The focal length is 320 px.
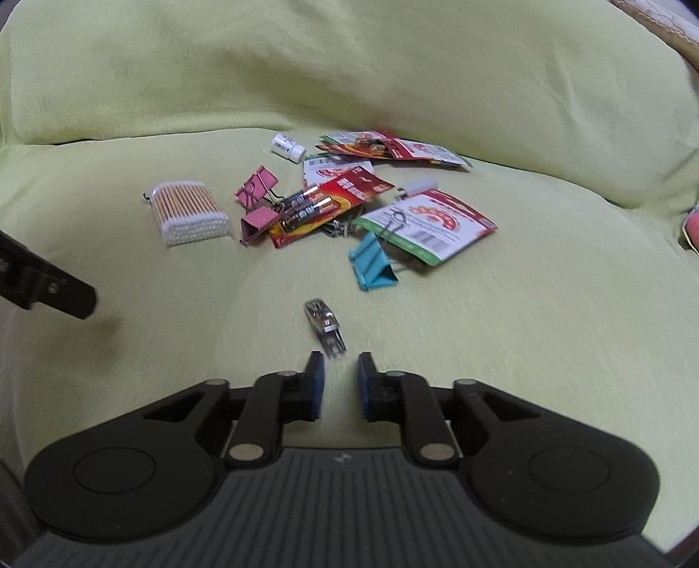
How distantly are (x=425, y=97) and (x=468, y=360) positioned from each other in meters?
0.429

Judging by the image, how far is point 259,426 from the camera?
0.236ft

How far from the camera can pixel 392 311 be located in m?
0.207

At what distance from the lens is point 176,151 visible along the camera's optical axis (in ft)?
1.251

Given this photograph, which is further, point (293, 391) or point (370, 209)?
point (370, 209)

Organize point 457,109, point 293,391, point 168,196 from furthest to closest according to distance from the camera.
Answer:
point 457,109, point 168,196, point 293,391

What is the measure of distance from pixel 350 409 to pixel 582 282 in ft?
0.841

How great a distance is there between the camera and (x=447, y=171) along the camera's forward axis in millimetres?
391

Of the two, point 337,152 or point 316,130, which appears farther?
point 316,130

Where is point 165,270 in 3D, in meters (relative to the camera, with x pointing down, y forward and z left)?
(-0.025, 0.212, 0.124)

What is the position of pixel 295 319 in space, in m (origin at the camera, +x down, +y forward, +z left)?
(0.007, 0.196, 0.029)

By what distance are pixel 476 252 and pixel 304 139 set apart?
13.34 inches

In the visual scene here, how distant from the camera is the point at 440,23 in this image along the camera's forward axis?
0.352 metres

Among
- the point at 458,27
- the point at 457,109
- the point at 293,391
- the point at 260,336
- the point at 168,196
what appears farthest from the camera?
the point at 457,109

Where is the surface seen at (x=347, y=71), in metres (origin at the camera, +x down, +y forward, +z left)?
(-0.347, 0.416, -0.002)

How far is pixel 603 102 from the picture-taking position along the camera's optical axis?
379mm

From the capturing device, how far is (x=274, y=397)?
87 mm

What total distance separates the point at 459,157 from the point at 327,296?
31.0cm

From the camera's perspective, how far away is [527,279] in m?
0.251

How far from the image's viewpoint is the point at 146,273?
0.682ft

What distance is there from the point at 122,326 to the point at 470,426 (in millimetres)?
191

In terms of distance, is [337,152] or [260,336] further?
[337,152]

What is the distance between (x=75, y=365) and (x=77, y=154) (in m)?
0.452
